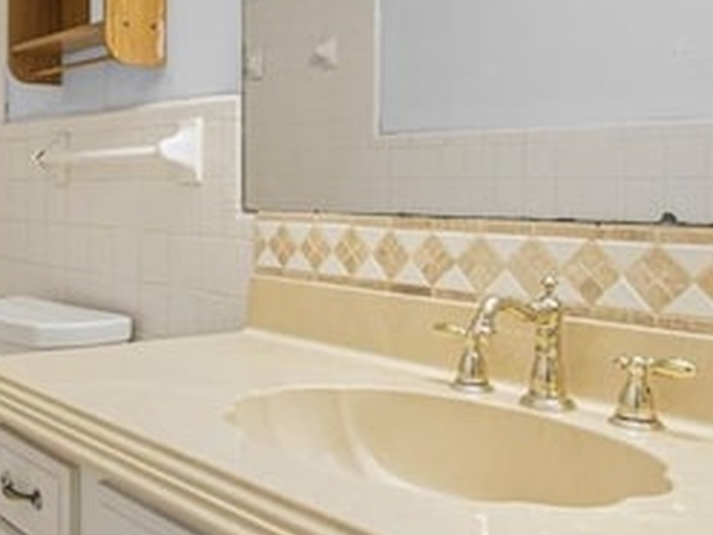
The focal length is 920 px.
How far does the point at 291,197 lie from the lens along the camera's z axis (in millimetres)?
1546

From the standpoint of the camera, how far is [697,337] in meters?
1.09

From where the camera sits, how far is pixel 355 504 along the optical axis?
0.76 meters

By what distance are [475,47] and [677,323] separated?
0.44 metres

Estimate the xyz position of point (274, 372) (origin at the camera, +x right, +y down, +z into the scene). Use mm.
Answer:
(-116, 142, 1280)

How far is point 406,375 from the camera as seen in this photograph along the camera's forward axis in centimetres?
131

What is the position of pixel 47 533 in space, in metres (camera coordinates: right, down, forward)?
(-0.37, 0.32, 1.10)

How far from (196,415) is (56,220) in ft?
4.12

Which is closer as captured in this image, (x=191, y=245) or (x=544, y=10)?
(x=544, y=10)

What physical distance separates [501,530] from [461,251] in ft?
2.07

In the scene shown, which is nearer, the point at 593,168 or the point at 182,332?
the point at 593,168

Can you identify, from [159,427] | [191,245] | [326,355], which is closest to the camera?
[159,427]

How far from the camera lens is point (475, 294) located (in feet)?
4.24

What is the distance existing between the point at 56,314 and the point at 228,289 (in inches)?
17.7

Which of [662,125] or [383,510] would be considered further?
[662,125]

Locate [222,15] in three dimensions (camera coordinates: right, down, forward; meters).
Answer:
(-0.24, -0.46, 1.66)

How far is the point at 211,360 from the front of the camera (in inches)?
51.9

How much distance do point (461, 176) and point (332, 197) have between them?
24 centimetres

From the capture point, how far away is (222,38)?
5.47 ft

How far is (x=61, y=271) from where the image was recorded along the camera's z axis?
6.86 ft

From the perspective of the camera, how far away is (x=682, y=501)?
2.73 feet

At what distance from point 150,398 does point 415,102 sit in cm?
59

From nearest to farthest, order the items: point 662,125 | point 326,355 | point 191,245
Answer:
point 662,125 < point 326,355 < point 191,245
